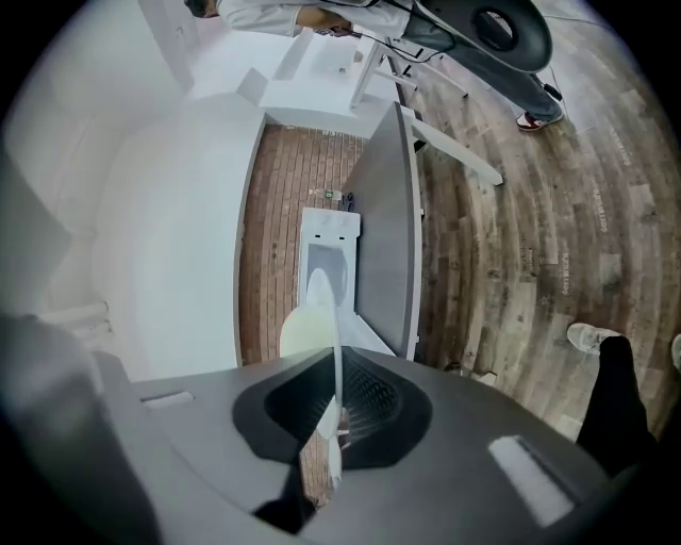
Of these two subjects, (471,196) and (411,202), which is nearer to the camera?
(411,202)

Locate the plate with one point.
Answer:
(310, 325)

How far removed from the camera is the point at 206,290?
0.846 meters

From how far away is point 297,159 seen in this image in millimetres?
1084

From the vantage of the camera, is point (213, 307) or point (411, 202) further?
point (213, 307)

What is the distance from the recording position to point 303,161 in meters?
1.095

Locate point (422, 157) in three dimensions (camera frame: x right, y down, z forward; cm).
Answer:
(78.6, -108.2, 123.9)

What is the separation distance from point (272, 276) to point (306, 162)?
0.911 meters

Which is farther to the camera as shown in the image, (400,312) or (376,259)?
(376,259)

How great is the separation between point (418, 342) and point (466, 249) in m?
0.873

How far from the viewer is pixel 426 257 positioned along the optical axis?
1.267 metres

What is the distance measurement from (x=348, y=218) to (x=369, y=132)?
44.12 inches

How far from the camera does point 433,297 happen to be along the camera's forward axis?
1167mm

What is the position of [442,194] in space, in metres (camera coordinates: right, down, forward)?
(0.806, -0.606, 1.077)

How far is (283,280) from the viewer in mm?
1090

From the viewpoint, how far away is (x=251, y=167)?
3.087 feet

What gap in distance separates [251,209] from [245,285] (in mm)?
548

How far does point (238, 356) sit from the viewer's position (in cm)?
94.0
